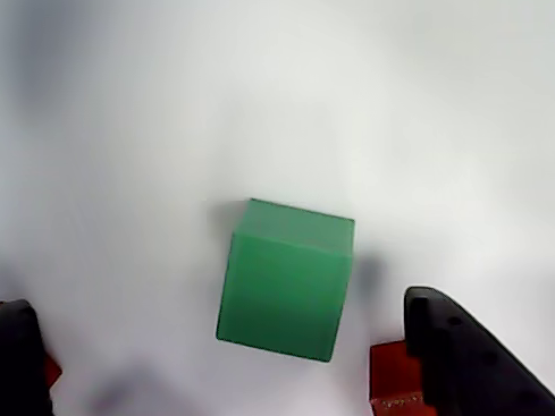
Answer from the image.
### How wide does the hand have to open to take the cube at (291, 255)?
0.8 inches.

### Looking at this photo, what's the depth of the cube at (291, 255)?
4.0 inches.

